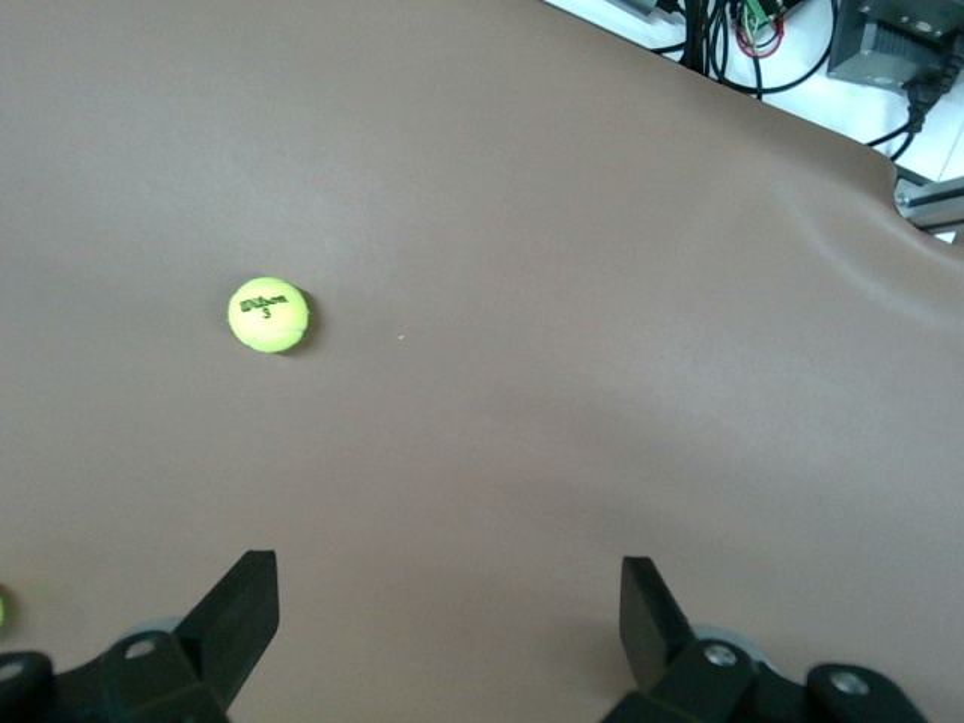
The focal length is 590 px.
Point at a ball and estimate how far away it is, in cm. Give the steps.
Pixel: (265, 309)
Edge pixels: (228, 314), (308, 314)
Apparent size = 308 - 228 = 80 px
Real size ~ 6.9 cm
Depth = focal length * real size / apparent size = 590 * 6.9 / 80 = 50.9 cm
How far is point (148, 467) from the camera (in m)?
0.582
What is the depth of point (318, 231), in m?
0.570
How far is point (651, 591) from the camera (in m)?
0.129
